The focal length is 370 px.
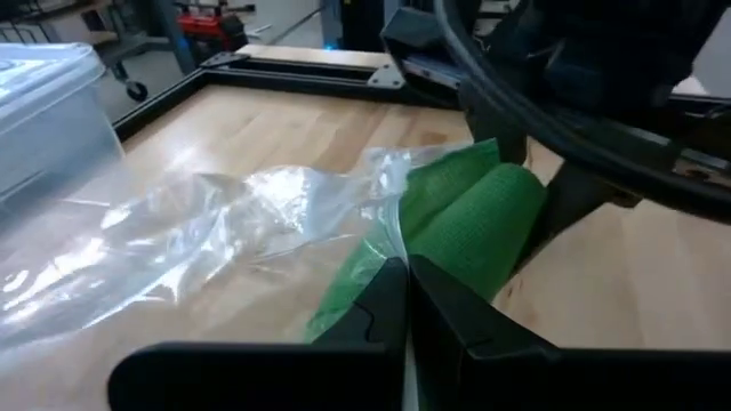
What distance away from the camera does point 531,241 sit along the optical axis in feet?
0.499

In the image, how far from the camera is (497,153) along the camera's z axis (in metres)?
0.151

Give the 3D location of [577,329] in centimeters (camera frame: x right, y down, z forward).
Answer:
(14.7, 8.5, 25.8)

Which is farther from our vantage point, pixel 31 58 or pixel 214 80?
pixel 214 80

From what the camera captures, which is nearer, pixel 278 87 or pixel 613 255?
pixel 613 255

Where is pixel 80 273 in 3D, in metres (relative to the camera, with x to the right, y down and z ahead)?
(-0.251, 0.057, 0.319)

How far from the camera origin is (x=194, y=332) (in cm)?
27.2

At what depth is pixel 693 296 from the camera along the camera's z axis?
272 mm

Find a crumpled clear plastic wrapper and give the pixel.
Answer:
[229,217]

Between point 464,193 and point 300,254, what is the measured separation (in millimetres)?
206

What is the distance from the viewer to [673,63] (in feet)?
0.417

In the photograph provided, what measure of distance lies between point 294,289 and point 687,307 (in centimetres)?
29.2

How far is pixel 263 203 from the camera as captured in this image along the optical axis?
1.227 feet

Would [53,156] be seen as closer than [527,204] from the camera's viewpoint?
No

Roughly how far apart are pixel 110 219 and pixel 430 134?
0.362 m

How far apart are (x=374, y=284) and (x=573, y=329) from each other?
23.6 centimetres

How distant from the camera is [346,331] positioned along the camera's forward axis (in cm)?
6.2

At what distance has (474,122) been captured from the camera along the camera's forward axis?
0.160m
